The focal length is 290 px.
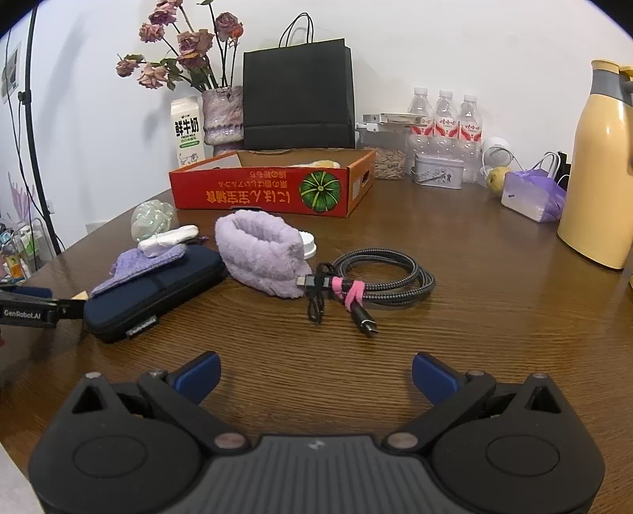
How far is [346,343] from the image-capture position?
0.197m

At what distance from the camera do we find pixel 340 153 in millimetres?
555

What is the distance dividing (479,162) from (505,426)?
2.353 feet

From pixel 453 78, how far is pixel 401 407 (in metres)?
0.736

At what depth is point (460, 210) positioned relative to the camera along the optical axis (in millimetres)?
437

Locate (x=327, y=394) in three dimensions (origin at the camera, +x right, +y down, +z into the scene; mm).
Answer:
(6, 63, 162)

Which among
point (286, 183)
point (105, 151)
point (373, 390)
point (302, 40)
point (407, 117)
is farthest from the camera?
point (105, 151)

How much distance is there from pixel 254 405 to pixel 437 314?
0.152m

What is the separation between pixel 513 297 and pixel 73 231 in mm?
1701

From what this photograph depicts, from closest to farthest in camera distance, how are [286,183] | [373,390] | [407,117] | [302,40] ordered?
[373,390] < [286,183] < [407,117] < [302,40]

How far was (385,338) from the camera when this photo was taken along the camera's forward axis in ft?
0.653

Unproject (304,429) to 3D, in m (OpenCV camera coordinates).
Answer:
(-0.007, 0.077, 0.142)

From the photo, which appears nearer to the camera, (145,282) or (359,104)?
(145,282)

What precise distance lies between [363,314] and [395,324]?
2.8 cm

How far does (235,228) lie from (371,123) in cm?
44.8

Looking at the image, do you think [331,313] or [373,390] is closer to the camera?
[373,390]

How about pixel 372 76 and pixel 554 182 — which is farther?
pixel 372 76

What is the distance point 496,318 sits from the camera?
0.684 feet

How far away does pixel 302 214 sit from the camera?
0.415 m

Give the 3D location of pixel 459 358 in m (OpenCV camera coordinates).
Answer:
(0.095, 0.050, 0.178)

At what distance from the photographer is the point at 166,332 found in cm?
20.8

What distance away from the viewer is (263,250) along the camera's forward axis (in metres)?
0.218

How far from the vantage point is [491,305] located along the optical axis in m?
0.224
